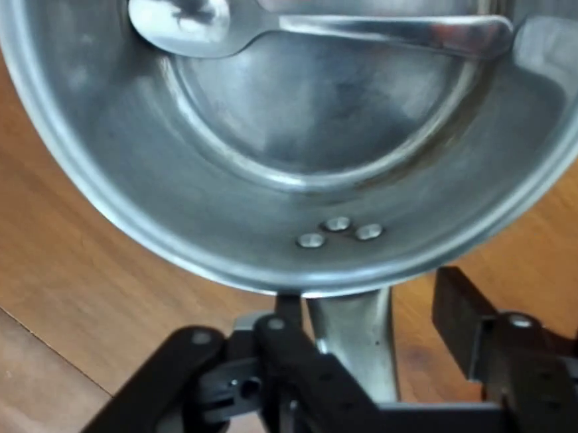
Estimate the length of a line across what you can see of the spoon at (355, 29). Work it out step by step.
Physical size ≈ 13.5 cm
Edge pixels: (134, 28), (513, 30)
Size in pixels = √((513 - 134)² + (30 - 28)²) = 379 px
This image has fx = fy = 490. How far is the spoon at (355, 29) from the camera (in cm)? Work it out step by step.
Distance = focal length × physical size / size in pixels = 490 × 13.5 / 379 = 17.5 cm
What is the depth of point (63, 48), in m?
0.14
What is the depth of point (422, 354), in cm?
25.2
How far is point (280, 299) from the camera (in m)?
0.14
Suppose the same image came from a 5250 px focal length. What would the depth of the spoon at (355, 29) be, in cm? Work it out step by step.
Distance = focal length × physical size / size in pixels = 5250 × 13.5 / 379 = 187.0 cm
